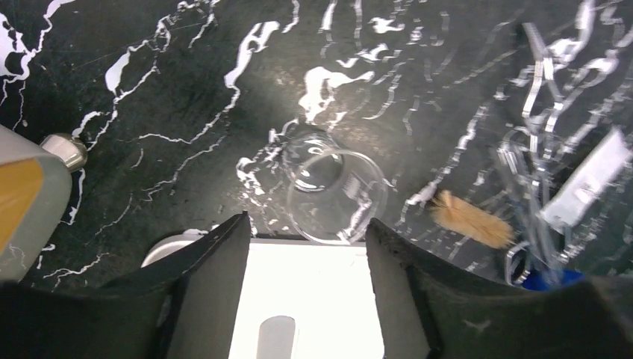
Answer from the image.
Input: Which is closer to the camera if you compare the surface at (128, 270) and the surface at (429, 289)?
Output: the surface at (429, 289)
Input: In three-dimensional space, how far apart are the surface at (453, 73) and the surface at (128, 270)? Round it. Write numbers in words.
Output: twenty-nine centimetres
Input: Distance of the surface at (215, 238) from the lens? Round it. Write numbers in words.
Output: eleven centimetres
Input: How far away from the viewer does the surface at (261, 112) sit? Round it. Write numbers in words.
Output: twenty-three centimetres
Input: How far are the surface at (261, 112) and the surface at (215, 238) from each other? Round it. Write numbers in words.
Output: thirteen centimetres
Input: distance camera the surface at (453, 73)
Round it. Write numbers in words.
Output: twenty-four centimetres
